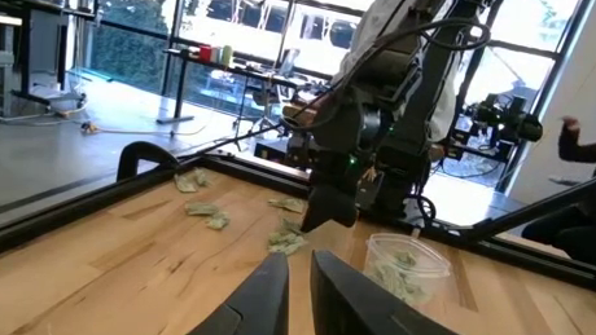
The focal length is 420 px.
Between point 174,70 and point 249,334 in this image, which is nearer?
point 249,334

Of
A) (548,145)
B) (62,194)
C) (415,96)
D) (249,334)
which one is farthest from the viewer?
(548,145)

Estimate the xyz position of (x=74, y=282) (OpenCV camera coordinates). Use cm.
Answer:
(-21.1, 10.9, 37.3)

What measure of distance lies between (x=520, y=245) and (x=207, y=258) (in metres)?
0.582

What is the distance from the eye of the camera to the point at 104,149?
3.516 m

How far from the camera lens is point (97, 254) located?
42.8 cm

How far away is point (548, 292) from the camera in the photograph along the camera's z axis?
25.24 inches

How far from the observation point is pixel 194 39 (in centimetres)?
406.4

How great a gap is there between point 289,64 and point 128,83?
1695 mm

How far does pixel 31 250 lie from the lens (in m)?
0.401

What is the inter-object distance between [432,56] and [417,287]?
385 mm

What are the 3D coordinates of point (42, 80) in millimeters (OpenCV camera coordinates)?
(-2421, -823, 3824)

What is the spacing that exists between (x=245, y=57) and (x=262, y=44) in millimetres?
197

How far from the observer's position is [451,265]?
0.651 m

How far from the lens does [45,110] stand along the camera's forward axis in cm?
393.9

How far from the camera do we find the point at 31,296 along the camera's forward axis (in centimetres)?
33.8

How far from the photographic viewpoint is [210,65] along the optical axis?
3.799 meters

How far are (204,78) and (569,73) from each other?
312.8cm

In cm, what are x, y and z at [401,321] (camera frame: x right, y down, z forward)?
(1.7, 2.5, 6.8)

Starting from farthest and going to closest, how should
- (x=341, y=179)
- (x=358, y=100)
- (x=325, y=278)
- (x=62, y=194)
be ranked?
(x=62, y=194)
(x=341, y=179)
(x=358, y=100)
(x=325, y=278)

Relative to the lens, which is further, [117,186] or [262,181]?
[262,181]

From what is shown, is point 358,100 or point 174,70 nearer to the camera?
point 358,100

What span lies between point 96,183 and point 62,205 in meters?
2.585
